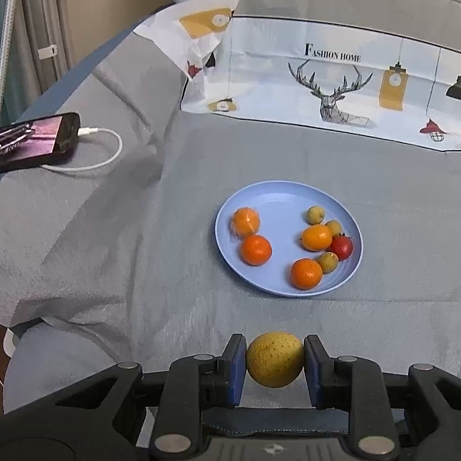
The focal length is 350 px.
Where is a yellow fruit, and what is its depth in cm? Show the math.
Pixel: (275, 366)
Edges: (275, 331), (275, 388)
Apparent size = 388 - 331 = 57 px
Real size ~ 2.2 cm
Distance = focal length * real size / apparent size = 350 * 2.2 / 57 = 13.5 cm
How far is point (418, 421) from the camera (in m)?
0.077
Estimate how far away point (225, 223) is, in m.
0.454
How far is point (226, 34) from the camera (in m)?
0.631
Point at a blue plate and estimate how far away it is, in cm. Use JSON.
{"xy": [282, 199], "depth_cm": 50.4}
